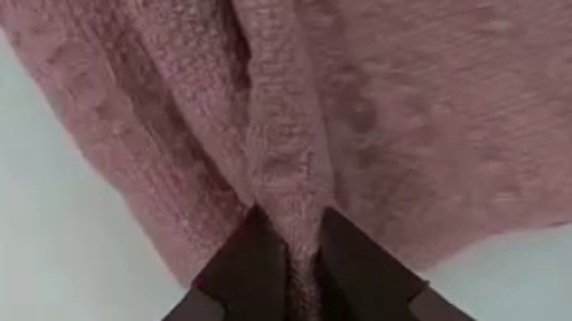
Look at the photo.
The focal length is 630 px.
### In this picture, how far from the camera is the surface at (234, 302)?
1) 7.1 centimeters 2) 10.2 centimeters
1

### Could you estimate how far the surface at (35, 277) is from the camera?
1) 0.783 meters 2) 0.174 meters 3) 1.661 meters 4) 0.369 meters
2

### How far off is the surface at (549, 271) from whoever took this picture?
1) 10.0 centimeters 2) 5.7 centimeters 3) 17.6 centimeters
3

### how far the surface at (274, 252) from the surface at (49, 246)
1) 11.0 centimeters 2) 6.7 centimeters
1

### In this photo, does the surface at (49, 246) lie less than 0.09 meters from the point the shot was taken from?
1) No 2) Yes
1

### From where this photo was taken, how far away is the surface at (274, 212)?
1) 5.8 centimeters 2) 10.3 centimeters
2

